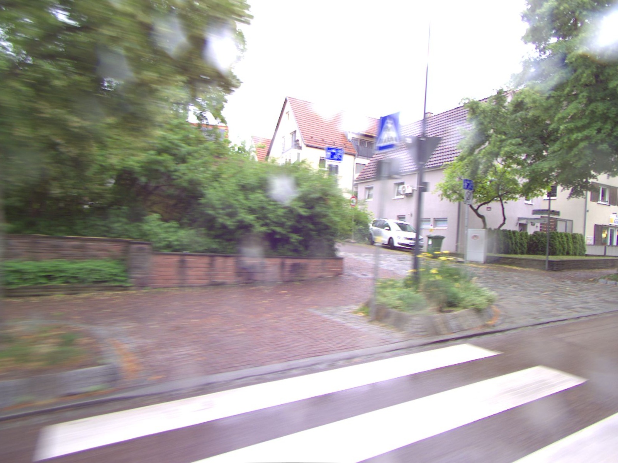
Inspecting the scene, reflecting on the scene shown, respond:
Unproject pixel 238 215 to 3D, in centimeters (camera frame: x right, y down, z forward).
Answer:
(-172, -38, 918)

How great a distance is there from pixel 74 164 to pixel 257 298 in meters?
5.05

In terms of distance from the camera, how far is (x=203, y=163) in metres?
10.4

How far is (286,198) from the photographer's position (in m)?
10.5

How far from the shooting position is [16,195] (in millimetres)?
7264

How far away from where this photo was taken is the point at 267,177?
991cm

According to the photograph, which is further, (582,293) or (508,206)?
(508,206)

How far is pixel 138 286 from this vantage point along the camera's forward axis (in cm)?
810

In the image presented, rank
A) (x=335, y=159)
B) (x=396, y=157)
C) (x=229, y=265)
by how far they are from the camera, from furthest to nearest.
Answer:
(x=335, y=159) → (x=229, y=265) → (x=396, y=157)

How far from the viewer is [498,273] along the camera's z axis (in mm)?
13672

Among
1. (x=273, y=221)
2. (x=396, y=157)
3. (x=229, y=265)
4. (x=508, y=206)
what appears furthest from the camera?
(x=508, y=206)

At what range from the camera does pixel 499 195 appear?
2063 centimetres

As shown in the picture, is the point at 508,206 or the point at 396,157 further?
the point at 508,206

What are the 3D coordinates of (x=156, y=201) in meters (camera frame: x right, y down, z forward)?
(-4.69, -0.89, 11.52)

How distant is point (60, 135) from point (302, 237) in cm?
699

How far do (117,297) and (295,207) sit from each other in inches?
174

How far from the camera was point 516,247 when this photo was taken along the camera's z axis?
2201 centimetres

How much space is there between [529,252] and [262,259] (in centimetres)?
1641

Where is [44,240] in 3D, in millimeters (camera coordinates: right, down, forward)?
(-5663, 180, 7920)

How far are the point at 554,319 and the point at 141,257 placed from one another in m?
8.26

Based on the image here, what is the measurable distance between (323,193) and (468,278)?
4.32 meters

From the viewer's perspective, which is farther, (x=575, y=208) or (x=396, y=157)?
(x=575, y=208)

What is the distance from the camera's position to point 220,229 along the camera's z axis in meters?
9.61
